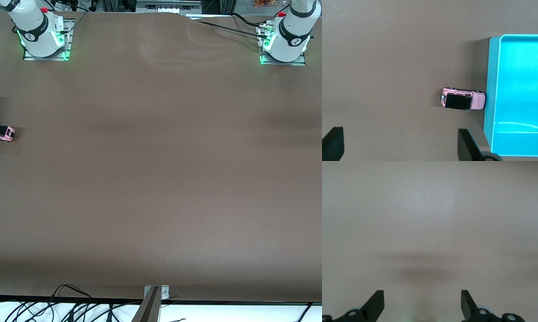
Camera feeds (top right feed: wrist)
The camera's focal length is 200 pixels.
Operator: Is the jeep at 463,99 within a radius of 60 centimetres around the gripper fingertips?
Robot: Yes.
